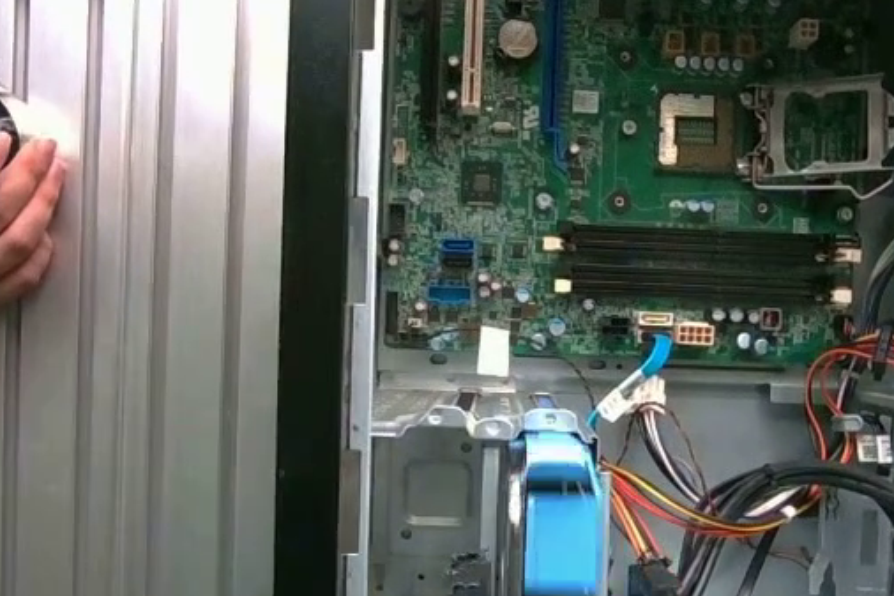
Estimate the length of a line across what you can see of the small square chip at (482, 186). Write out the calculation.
Physical size: about 2.3 cm
Endpoints: (482, 161), (482, 206)
Apparent size = 206 - 161 = 45 px
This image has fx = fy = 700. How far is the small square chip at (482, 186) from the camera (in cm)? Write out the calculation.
Distance = focal length * physical size / apparent size = 700 * 2.3 / 45 = 35.8 cm
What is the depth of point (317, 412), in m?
0.20
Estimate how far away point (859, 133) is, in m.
0.35
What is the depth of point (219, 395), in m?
0.38
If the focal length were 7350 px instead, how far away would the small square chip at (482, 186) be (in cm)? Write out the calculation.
Distance = focal length * physical size / apparent size = 7350 * 2.3 / 45 = 375.7 cm
